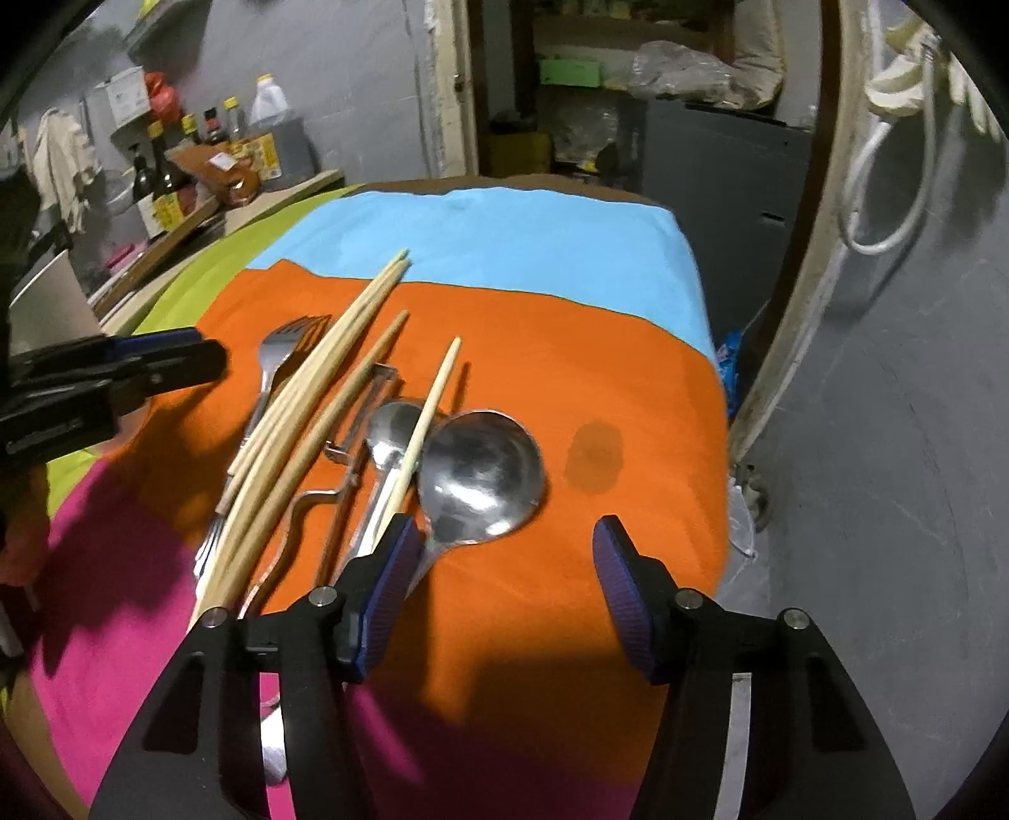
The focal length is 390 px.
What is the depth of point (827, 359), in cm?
60.1
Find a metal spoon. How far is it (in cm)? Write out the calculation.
Position in the image: (481, 482)
Edge pixels: (427, 443), (486, 541)
Size in the image = √((486 − 427)² + (541 − 443)²) = 114 px
Physical size ≈ 3.9 cm
Distance = focal length × physical size ÷ size in the image = 390 × 3.9 ÷ 114 = 13.3 cm
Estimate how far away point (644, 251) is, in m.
0.23
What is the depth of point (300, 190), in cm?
51.3
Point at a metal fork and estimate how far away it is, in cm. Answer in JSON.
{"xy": [296, 337], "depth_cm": 18.6}
